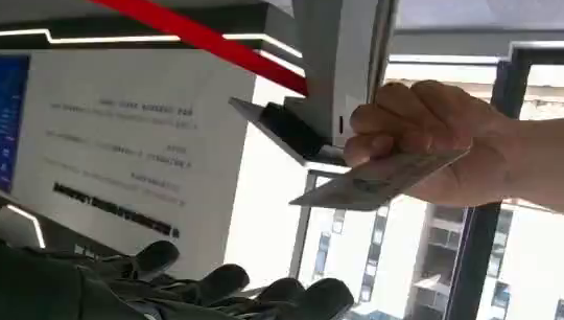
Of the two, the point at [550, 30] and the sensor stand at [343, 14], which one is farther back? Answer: point at [550, 30]
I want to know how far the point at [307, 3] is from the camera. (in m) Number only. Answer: 1.3
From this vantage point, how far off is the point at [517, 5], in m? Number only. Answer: 2.6
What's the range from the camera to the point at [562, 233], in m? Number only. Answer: 3.0
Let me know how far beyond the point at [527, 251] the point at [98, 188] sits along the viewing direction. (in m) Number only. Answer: 0.7
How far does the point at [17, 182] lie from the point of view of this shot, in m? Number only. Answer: 4.5
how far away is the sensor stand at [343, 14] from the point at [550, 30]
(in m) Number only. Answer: 2.2
